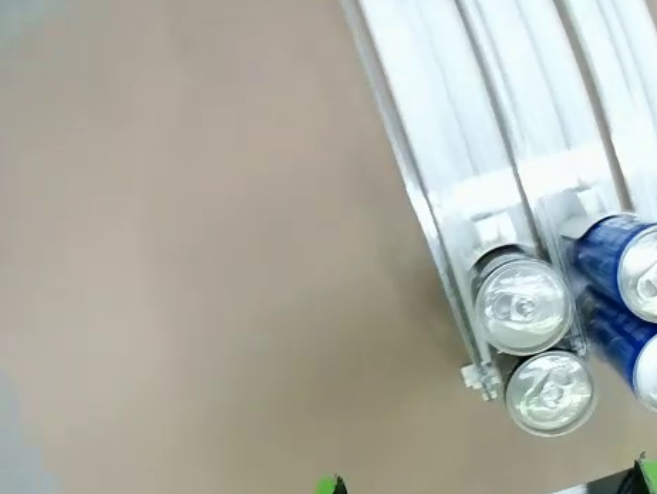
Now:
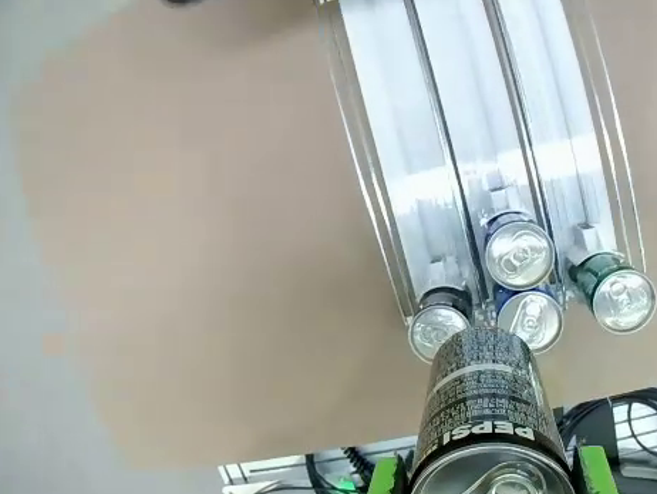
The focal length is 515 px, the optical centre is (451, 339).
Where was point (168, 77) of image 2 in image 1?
[127, 75]
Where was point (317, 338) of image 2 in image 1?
[347, 405]
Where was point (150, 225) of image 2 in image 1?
[112, 271]
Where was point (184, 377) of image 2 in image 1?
[173, 465]
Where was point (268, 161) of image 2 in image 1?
[264, 173]
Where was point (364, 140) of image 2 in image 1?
[396, 136]
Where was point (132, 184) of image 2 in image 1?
[87, 218]
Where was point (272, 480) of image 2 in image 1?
out of view
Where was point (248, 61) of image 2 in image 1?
[231, 45]
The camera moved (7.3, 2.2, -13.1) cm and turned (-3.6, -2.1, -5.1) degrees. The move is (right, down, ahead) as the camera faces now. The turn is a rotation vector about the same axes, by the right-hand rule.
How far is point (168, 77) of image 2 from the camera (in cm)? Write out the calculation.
Same point in image 1: (127, 75)
Lens distortion: too large to triangulate
Depth ≈ 46.3 cm
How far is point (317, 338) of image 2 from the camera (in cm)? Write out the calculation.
Same point in image 1: (347, 405)
Lens distortion: small
With the camera's turn undone = (347, 405) rotated by (3.6, 2.1, 5.1) degrees = (363, 363)
Shift in x = 363 - 317 = 46 px
Pixels from centre = 363 - 451 = -88 px
Depth = (focal length * move right - pixels from centre * move ahead) / shift = (515 * 7.3 - (-88) * (-13.1)) / 46 = (3759.5 - 1152.8) / 46 = 2606.7 / 46 = 56.7 cm
